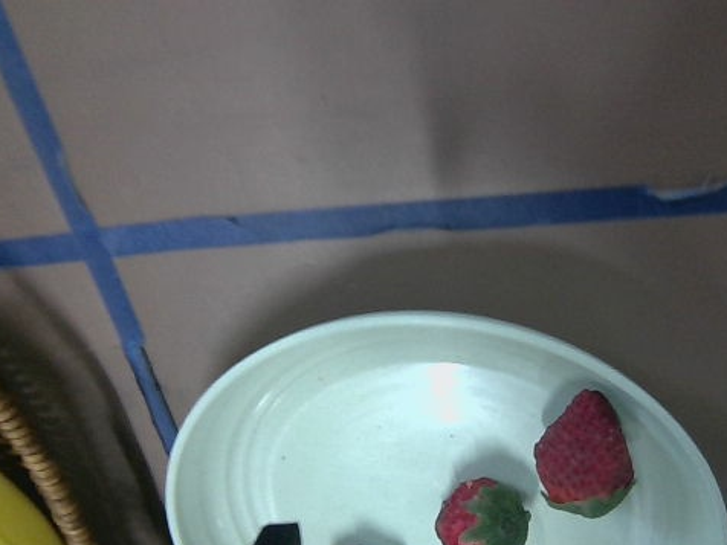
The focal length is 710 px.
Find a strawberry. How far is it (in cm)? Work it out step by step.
Position in the image: (582, 458)
Opposite edges: (566, 408), (599, 514)
Size in the image = sqrt((599 - 566)^2 + (514 - 408)^2) = 111 px
Real size: about 3.3 cm
Distance from the camera = focal length * real size / size in the image = 710 * 3.3 / 111 = 21.1 cm
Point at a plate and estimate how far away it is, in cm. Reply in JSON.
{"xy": [348, 426], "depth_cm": 24.9}
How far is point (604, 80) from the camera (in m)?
0.18
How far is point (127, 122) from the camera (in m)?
0.20
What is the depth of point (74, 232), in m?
0.23
